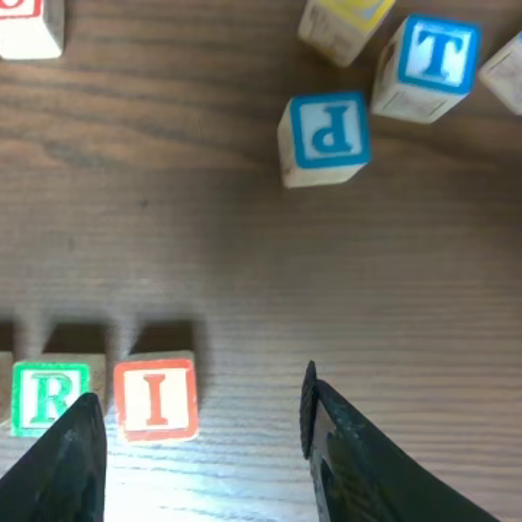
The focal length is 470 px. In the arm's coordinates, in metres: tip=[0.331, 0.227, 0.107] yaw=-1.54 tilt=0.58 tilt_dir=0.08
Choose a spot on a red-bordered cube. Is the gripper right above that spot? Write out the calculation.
Red-bordered cube: at (154, 377)
Going straight down, the gripper lands at: (200, 384)
Offset right in the picture: about -0.018 m
Offset up in the picture: about 0.002 m
Picture right, in the arm's axes = (cos(yaw), sin(yaw)) = (cos(-1.54), sin(-1.54)) = (0.031, -1.000)
Picture up, in the arm's axes = (-sin(yaw), cos(yaw)) = (1.000, 0.031)
Move = offset right * picture right + offset up * picture up = -0.018 * (0.031, -1.000) + 0.002 * (1.000, 0.031) = (0.001, 0.018) m
Target = tip + move = (0.331, 0.227) + (0.001, 0.018) = (0.332, 0.245) m
Length of the move = sqrt(0.001^2 + 0.018^2) = 0.018 m
Lined up (within 0.02 m)? 0.018 < 0.02, so yes
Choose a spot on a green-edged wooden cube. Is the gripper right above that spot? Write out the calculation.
Green-edged wooden cube: at (54, 377)
Going straight down, the gripper lands at: (200, 384)
Offset right in the picture: about -0.056 m
Offset up in the picture: about 0.002 m
Picture right, in the arm's axes = (cos(yaw), sin(yaw)) = (cos(-1.54), sin(-1.54)) = (0.031, -1.000)
Picture up, in the arm's axes = (-sin(yaw), cos(yaw)) = (1.000, 0.031)
Move = offset right * picture right + offset up * picture up = -0.056 * (0.031, -1.000) + 0.002 * (1.000, 0.031) = (0.000, 0.056) m
Target = tip + move = (0.331, 0.227) + (0.000, 0.056) = (0.331, 0.283) m
Length of the move = sqrt(0.000^2 + 0.056^2) = 0.056 m
Lined up (within 0.02 m)? 0.056 >= 0.02, so no
